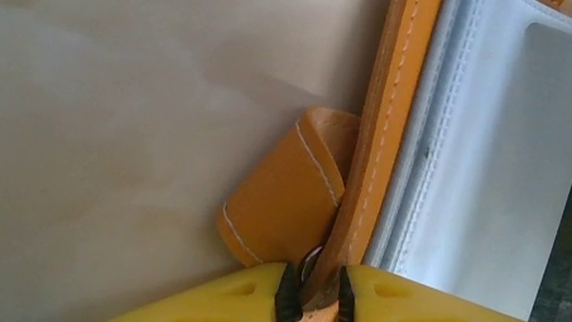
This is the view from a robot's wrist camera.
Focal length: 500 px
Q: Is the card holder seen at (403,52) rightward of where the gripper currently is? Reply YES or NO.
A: YES.
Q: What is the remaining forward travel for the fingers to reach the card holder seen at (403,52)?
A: 14 millimeters.
